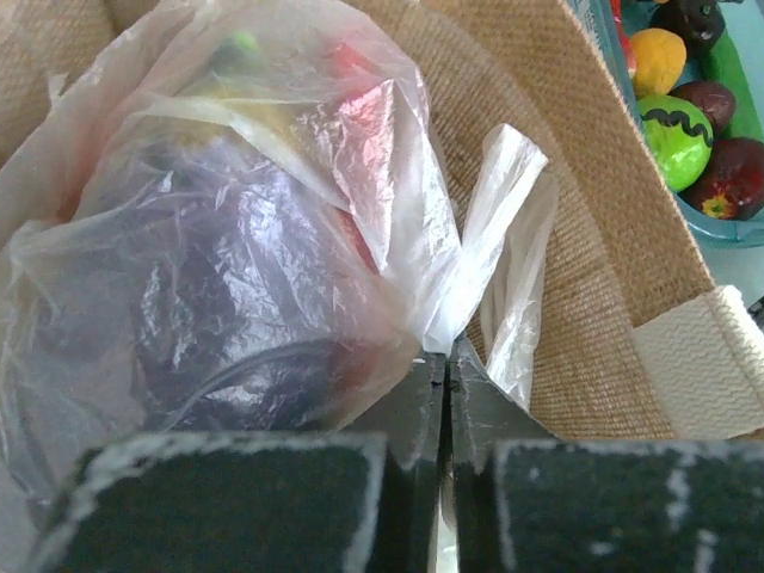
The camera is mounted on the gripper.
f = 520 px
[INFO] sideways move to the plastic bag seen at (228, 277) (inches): left: 2.0
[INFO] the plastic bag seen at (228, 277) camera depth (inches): 4.8
